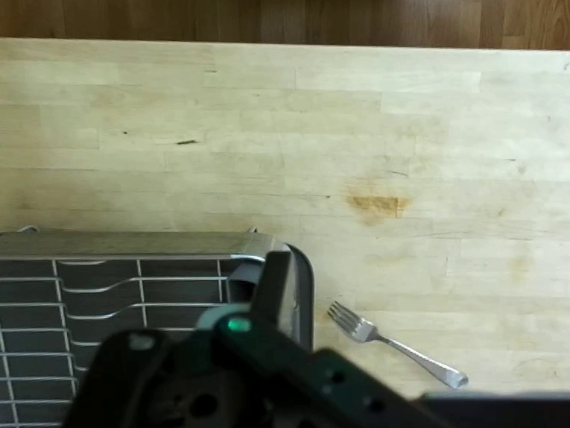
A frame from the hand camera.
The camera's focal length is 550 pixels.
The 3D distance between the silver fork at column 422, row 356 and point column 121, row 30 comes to 121.6 cm.
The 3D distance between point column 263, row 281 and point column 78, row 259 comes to 42.8 cm.
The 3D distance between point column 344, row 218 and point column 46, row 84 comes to 35.2 cm.
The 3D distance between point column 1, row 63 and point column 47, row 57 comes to 5.0 cm.
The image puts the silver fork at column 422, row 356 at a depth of 65.1 cm.
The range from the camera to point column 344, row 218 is 61.7 cm.
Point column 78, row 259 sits 52.4 cm from the camera.
